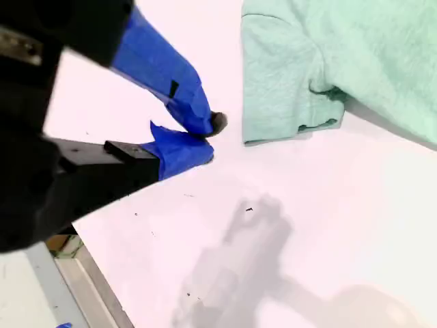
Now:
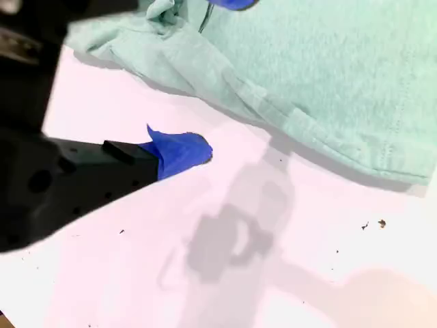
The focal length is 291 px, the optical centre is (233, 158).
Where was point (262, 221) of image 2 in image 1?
out of view
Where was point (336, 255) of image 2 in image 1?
out of view
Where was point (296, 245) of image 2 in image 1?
out of view
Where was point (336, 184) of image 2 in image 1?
out of view
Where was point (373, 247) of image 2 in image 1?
out of view
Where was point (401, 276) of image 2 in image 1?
out of view
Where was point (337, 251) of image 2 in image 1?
out of view
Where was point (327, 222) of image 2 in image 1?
out of view
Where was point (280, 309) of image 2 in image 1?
out of view
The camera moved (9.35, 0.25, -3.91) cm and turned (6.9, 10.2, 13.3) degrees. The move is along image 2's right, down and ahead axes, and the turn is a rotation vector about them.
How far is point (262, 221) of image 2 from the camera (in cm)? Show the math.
Match in image 1: out of view, so can't triangulate
Depth ~ 18.1 cm
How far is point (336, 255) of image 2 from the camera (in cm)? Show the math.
Match in image 1: out of view, so can't triangulate
Depth ~ 15.6 cm
